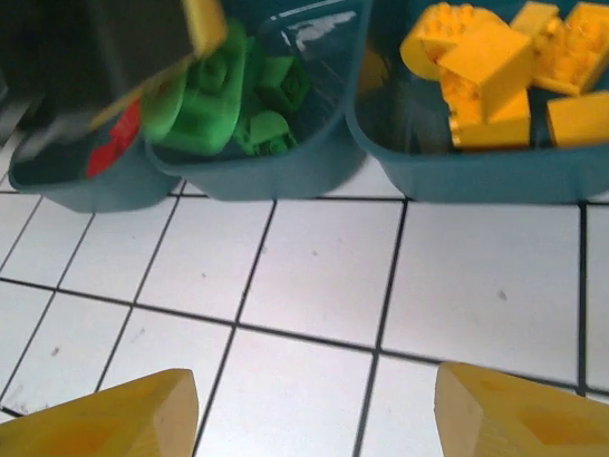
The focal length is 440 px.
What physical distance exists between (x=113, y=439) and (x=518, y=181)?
216mm

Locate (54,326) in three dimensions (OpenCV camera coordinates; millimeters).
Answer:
(-211, 82, 369)

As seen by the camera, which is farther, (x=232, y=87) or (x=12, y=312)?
(x=12, y=312)

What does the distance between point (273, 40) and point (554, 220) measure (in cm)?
30.6

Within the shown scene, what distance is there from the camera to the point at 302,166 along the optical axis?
10.74 inches

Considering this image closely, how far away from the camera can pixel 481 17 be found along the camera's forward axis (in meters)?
0.277

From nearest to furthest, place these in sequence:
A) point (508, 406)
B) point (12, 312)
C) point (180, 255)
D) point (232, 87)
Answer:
point (508, 406) < point (232, 87) < point (180, 255) < point (12, 312)

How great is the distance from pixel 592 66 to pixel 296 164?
0.181 meters

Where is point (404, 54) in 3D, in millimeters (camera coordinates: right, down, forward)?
(70, -123, 309)

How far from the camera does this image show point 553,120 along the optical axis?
0.251 metres

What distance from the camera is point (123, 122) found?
41.1 cm

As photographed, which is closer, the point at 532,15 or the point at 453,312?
the point at 453,312

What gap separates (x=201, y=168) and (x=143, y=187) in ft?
0.315

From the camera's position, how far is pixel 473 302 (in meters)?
0.241

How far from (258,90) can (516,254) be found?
22.7 centimetres

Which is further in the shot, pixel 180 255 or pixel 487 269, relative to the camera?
pixel 180 255

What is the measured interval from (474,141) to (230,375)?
21.0 cm

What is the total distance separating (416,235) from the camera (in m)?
0.274

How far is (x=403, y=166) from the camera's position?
227 mm

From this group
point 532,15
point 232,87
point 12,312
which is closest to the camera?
point 232,87

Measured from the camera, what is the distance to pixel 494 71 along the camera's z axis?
226 millimetres

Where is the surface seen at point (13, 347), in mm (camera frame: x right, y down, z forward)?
(-252, 103, 378)

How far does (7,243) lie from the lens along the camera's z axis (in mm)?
459
